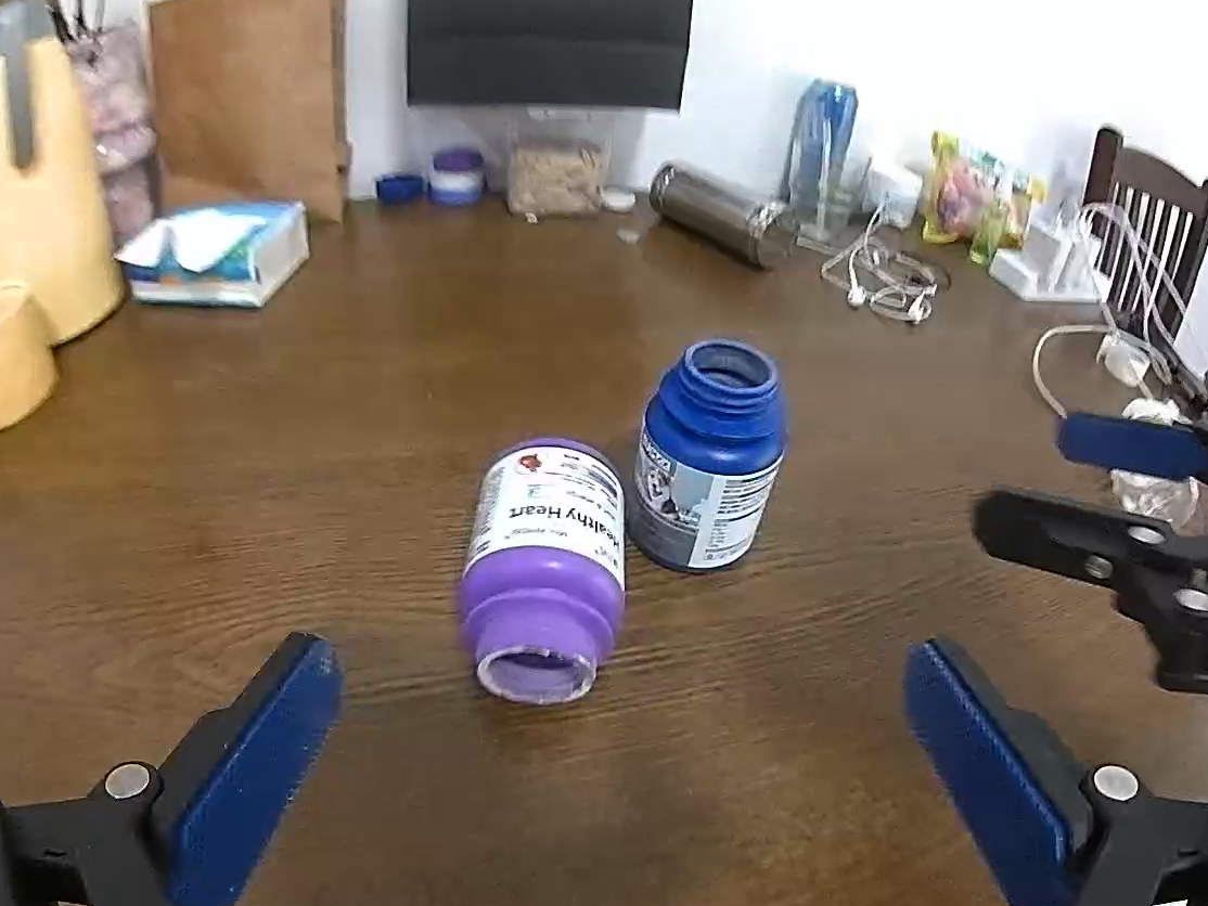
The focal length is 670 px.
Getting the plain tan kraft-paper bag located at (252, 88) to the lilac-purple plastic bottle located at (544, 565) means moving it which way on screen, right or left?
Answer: right
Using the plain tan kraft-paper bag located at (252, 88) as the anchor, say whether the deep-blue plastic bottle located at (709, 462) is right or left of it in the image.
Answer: right
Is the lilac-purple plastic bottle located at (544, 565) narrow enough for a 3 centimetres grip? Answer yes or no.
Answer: No.
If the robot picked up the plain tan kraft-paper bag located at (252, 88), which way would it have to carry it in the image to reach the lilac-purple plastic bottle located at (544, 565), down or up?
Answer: down
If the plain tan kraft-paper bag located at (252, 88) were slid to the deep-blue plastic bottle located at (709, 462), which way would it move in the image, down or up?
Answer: down
